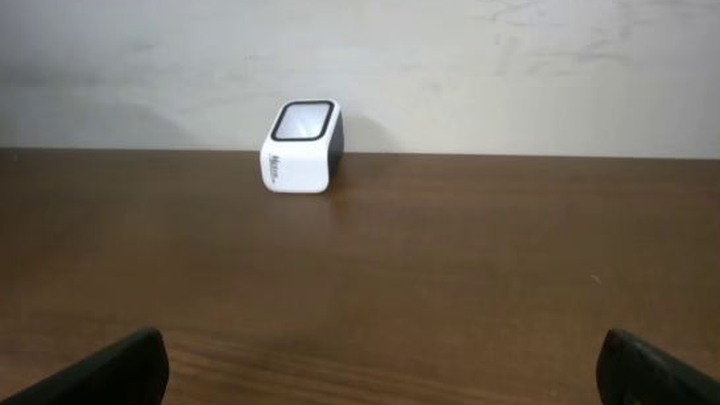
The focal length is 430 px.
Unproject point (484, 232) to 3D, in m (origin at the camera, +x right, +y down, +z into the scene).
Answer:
(0.129, 0.031, 0.440)

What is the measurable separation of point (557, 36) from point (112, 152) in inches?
29.09

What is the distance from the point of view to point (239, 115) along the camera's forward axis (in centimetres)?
68.9

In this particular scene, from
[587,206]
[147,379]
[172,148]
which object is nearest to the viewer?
[147,379]

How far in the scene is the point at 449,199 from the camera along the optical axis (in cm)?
50.6

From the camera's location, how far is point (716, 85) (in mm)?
489

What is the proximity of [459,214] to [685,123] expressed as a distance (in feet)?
1.058

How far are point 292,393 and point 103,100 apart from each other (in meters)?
0.673

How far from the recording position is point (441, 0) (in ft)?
1.732

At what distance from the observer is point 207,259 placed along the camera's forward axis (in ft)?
1.474

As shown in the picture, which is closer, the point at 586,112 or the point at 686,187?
the point at 686,187

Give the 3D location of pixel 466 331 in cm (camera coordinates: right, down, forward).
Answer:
(8.1, 9.9, 32.5)

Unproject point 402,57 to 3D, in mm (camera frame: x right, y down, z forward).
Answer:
(59, -197, 576)

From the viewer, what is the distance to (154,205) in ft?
1.884

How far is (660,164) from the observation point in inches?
20.96

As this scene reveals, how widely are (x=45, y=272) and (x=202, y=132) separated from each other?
33.3 centimetres

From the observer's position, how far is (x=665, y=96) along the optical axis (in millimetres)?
511

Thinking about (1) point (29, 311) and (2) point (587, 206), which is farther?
(2) point (587, 206)

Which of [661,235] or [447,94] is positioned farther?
[447,94]

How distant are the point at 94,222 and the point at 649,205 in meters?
0.656

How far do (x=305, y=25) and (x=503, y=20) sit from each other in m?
0.264

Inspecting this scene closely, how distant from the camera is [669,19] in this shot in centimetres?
46.9

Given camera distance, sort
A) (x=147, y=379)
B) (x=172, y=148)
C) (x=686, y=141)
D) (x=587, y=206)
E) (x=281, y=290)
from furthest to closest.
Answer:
(x=172, y=148), (x=686, y=141), (x=587, y=206), (x=281, y=290), (x=147, y=379)
